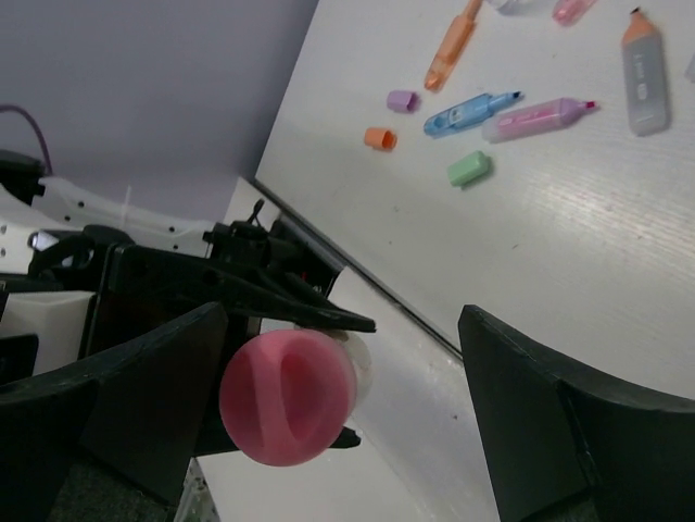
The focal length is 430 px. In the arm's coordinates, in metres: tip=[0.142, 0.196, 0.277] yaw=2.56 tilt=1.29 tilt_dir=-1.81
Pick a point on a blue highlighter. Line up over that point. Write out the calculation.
Blue highlighter: pixel (467, 114)
Spot straight below the gripper: (620, 344)
Offset right in the image ≈ -0.101 m
Offset up in the image ≈ 0.235 m
Image right, in the arm's axes = (cos(yaw), sin(yaw)) = (cos(2.56), sin(2.56)) = (-0.836, 0.549)
Image up, in the arm's axes = (-sin(yaw), cos(yaw)) = (-0.549, -0.836)
Move = offset right × image right + offset up × image up = -0.101 × (-0.836, 0.549) + 0.235 × (-0.549, -0.836) = (-0.045, -0.252) m
Target = tip + move = (0.142, 0.196) + (-0.045, -0.252) = (0.097, -0.056) m
Distance to move = √((-0.045)² + (-0.252)²) = 0.256 m
Lined up before moving (within 0.02 m)? 0.256 ≥ 0.02, so no
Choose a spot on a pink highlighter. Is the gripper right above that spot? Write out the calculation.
Pink highlighter: pixel (288, 388)
Spot straight below the gripper: (620, 344)
Offset right in the image ≈ 0.001 m
Offset up in the image ≈ -0.025 m
Image right, in the arm's axes = (cos(yaw), sin(yaw)) = (cos(2.56), sin(2.56)) = (-0.836, 0.549)
Image up, in the arm's axes = (-sin(yaw), cos(yaw)) = (-0.549, -0.836)
Move = offset right × image right + offset up × image up = 0.001 × (-0.836, 0.549) + (-0.025) × (-0.549, -0.836) = (0.013, 0.021) m
Target = tip + move = (0.142, 0.196) + (0.013, 0.021) = (0.155, 0.217) m
Distance to move = √(0.013² + 0.021²) = 0.025 m
Lined up (within 0.02 m)? 0.025 ≥ 0.02, so no
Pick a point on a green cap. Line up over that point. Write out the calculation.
Green cap: pixel (474, 165)
Spot straight below the gripper: (620, 344)
Offset right in the image ≈ -0.097 m
Offset up in the image ≈ 0.175 m
Image right, in the arm's axes = (cos(yaw), sin(yaw)) = (cos(2.56), sin(2.56)) = (-0.836, 0.549)
Image up, in the arm's axes = (-sin(yaw), cos(yaw)) = (-0.549, -0.836)
Move = offset right × image right + offset up × image up = -0.097 × (-0.836, 0.549) + 0.175 × (-0.549, -0.836) = (-0.015, -0.200) m
Target = tip + move = (0.142, 0.196) + (-0.015, -0.200) = (0.127, -0.004) m
Distance to move = √((-0.015)² + (-0.200)²) = 0.201 m
Lined up before moving (within 0.02 m)? 0.201 ≥ 0.02, so no
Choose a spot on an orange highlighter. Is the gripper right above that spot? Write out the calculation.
Orange highlighter: pixel (462, 27)
Spot straight below the gripper: (620, 344)
Offset right in the image ≈ -0.097 m
Offset up in the image ≈ 0.341 m
Image right, in the arm's axes = (cos(yaw), sin(yaw)) = (cos(2.56), sin(2.56)) = (-0.836, 0.549)
Image up, in the arm's axes = (-sin(yaw), cos(yaw)) = (-0.549, -0.836)
Move = offset right × image right + offset up × image up = -0.097 × (-0.836, 0.549) + 0.341 × (-0.549, -0.836) = (-0.106, -0.338) m
Target = tip + move = (0.142, 0.196) + (-0.106, -0.338) = (0.036, -0.142) m
Distance to move = √((-0.106)² + (-0.338)²) = 0.354 m
Lined up (within 0.02 m)? 0.354 ≥ 0.02, so no
